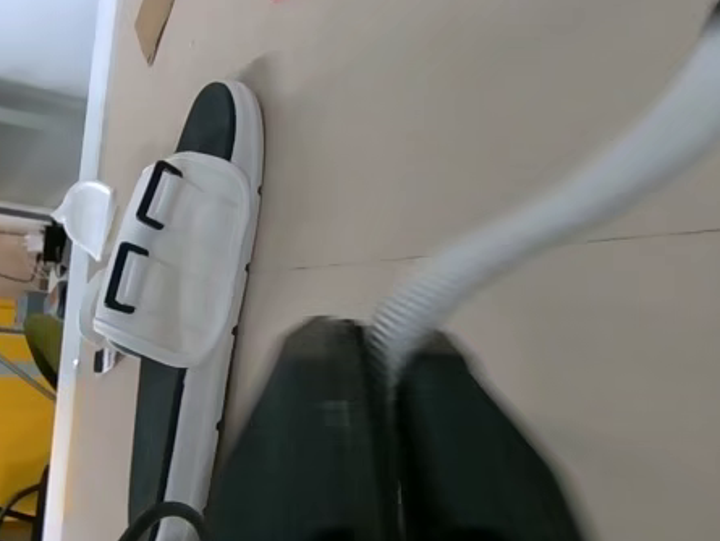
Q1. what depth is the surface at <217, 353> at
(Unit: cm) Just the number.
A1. 31.6

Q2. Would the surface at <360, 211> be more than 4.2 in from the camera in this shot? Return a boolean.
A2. true

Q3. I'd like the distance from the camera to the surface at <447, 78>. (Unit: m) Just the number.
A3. 0.221

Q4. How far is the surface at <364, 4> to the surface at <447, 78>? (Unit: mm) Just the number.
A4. 72

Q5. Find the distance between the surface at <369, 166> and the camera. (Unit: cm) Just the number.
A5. 25.3

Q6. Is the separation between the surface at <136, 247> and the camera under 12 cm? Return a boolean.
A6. false

